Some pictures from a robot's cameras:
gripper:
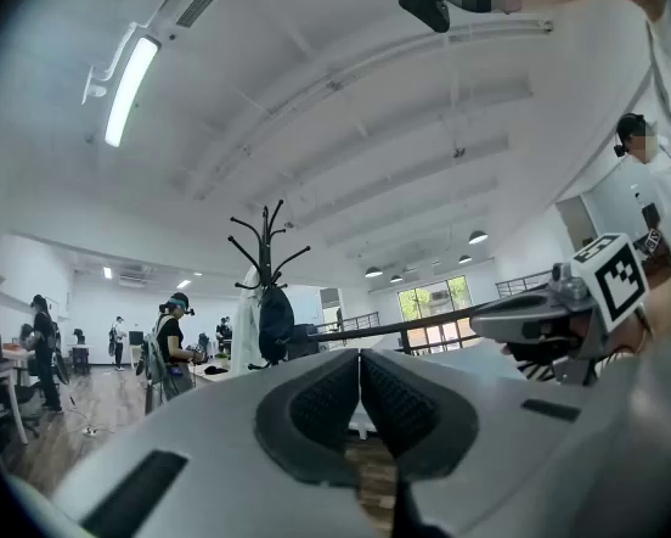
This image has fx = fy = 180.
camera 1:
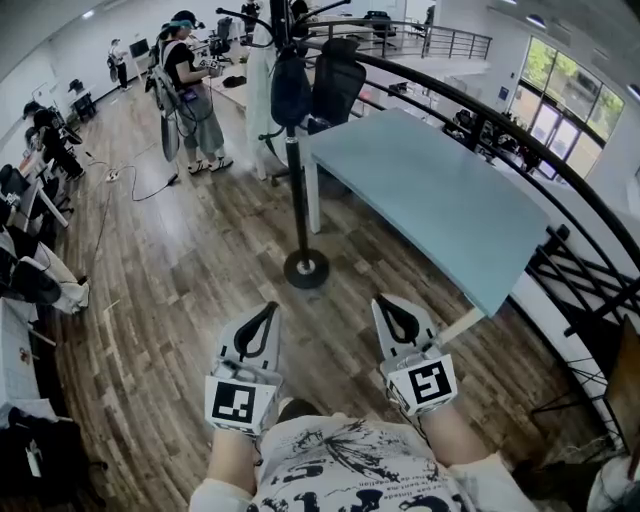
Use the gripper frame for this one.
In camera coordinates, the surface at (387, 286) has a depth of 570 cm.
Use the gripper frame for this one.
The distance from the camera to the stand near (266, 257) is 79 cm.
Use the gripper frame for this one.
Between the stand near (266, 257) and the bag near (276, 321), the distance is 29 cm.
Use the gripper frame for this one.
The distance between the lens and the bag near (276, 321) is 66 cm.
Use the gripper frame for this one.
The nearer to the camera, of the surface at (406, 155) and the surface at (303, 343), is the surface at (303, 343).
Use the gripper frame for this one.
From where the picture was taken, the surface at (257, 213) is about 369 cm away.
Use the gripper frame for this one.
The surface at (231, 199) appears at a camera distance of 311 cm.
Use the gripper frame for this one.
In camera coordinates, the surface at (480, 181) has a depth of 311 cm.
